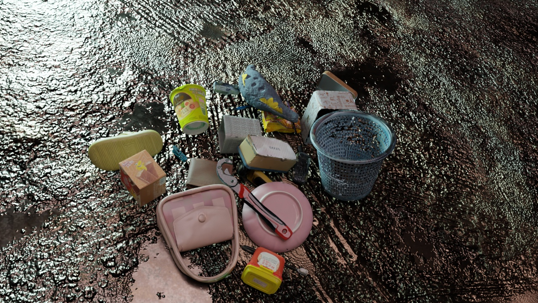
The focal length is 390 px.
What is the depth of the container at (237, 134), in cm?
114.6
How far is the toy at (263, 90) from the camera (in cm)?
124.5
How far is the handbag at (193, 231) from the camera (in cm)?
94.8
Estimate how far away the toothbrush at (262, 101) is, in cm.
129.0
